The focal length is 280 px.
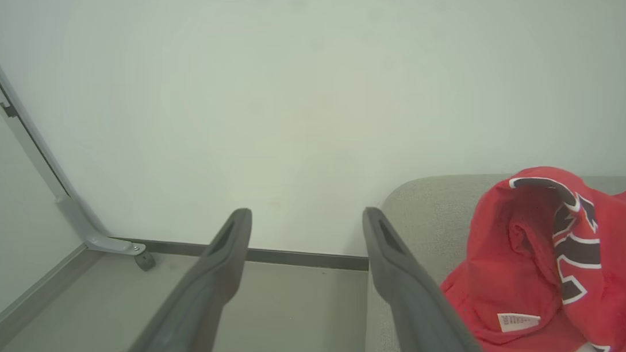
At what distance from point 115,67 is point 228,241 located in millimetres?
672

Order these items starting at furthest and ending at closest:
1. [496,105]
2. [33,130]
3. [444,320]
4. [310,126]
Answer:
[33,130] > [310,126] > [496,105] > [444,320]

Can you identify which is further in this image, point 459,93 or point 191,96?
point 191,96

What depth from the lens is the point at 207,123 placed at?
61.0cm

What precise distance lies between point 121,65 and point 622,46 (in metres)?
0.85

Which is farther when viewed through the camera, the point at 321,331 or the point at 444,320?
the point at 321,331

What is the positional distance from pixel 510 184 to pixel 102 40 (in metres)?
0.72

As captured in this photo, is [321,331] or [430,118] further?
[321,331]

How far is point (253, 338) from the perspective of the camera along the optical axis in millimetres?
596

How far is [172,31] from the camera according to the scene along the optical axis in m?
0.53

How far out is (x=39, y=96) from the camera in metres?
0.67

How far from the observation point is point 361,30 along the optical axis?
1.521 feet

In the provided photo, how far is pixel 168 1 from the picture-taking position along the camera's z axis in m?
0.51

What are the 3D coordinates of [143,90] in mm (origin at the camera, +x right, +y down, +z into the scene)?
(-350, -176, 605)

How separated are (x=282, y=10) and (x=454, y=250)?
1.436 feet

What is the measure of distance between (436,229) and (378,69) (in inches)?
11.04

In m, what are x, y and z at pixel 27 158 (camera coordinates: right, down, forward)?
(-0.735, -0.048, 0.716)

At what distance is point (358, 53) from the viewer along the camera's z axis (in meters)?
0.48

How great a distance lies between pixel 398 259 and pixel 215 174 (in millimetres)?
645

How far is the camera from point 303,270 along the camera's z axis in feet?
2.46

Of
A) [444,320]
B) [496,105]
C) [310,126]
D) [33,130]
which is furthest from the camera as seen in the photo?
[33,130]

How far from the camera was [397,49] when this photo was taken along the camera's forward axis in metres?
0.46

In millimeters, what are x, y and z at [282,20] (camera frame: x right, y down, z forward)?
(-49, -249, 484)
